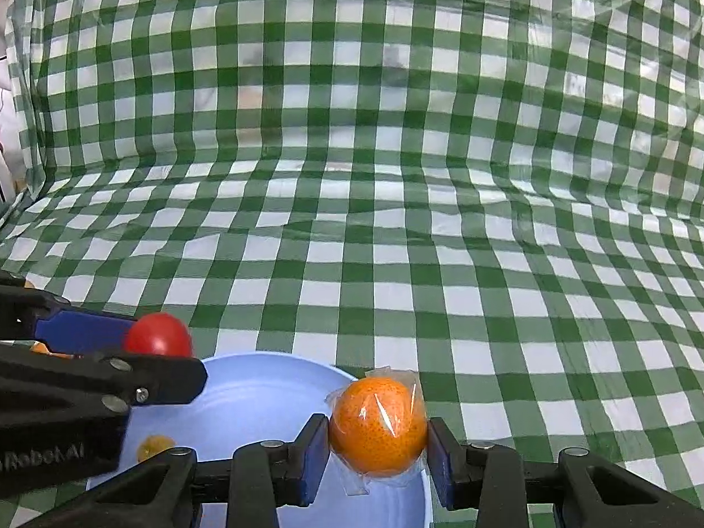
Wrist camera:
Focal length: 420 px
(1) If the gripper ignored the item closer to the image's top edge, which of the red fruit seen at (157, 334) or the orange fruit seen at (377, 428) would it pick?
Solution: the orange fruit
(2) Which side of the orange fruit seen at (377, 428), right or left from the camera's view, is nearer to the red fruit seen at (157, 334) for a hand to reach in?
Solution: left
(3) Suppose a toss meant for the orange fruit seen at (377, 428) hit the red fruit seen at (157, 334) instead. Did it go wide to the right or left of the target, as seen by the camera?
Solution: left
